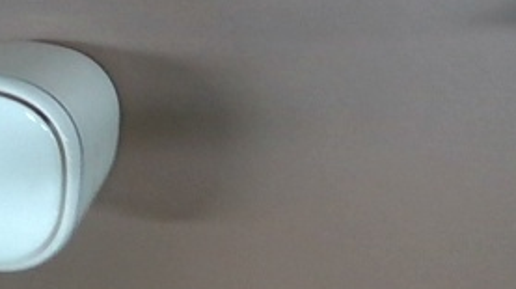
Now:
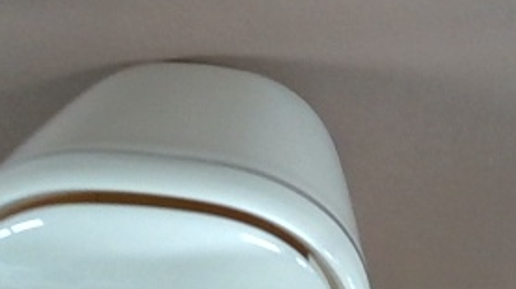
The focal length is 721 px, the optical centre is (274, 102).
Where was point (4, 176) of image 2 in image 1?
out of view
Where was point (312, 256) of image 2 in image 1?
[50, 122]
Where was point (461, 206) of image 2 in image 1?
[199, 138]
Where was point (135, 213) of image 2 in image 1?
out of view
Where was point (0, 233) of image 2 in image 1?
out of view
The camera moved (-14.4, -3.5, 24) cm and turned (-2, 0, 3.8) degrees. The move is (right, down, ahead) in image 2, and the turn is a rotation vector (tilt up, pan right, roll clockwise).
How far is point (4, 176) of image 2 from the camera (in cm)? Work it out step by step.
Same point in image 1: out of view, so can't triangulate
Estimated depth ~ 19.5 cm
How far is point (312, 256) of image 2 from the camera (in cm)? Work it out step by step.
Same point in image 1: (50, 122)
Lens distortion: small
With the camera's turn undone = (50, 122) rotated by (2, 0, -3.8) degrees = (51, 112)
Parallax in x = 51 - 312 = -261 px
Pixels from centre = 51 - 274 = -223 px
Depth = (focal length * move right - pixels from centre * move ahead) / parallax = (721 * (-14.4) - (-223) * 24) / (-261) = (-10382.4 - (-5352)) / (-261) = -5030.4 / (-261) = 19.3 cm
